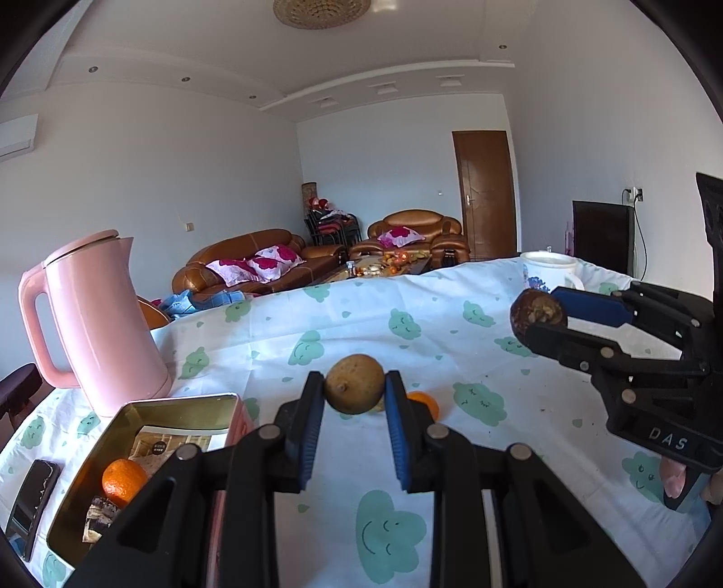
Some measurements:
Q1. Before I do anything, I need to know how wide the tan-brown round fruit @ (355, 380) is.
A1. 2.4cm

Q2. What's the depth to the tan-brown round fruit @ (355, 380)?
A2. 10.8cm

